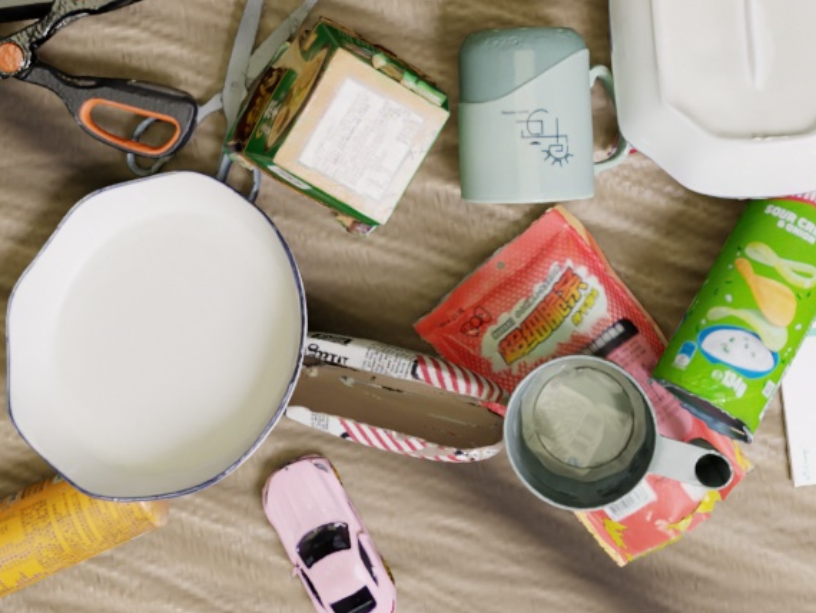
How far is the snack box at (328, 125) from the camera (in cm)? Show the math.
Edge pixels: (264, 68), (418, 170)
Physical span ≈ 11.4 cm
Span in pixels = √((418 − 264)² + (170 − 68)²) = 185 px
Focal length ≈ 1310 px
Depth = focal length × physical span / span in pixels = 1310 × 11.4 / 185 = 80.7 cm
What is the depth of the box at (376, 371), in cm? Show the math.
Edge pixels: (305, 363), (500, 414)
Physical span ≈ 12.5 cm
Span in pixels = √((500 − 305)² + (414 − 363)²) = 202 px
Depth = focal length × physical span / span in pixels = 1310 × 12.5 / 202 = 81.1 cm
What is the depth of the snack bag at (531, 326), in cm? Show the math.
Edge pixels: (483, 262), (704, 521)
Physical span ≈ 21.8 cm
Span in pixels = √((704 − 483)² + (521 − 262)²) = 340 px
Depth = focal length × physical span / span in pixels = 1310 × 21.8 / 340 = 84.0 cm
